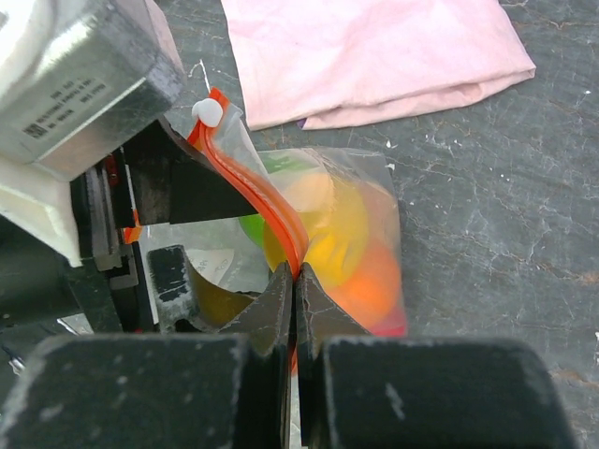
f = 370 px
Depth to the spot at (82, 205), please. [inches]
The distance from the camera to the spot at (82, 205) is 4.3 inches.
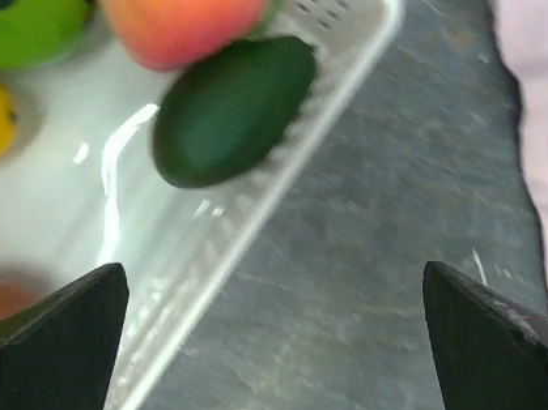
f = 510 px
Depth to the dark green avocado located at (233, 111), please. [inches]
The distance from the camera to the dark green avocado located at (233, 111) is 9.3 inches.
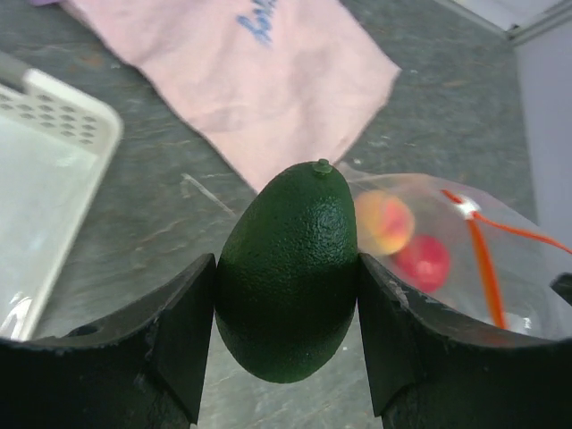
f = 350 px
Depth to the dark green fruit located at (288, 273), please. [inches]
The distance from the camera to the dark green fruit located at (288, 273) is 4.6 inches.
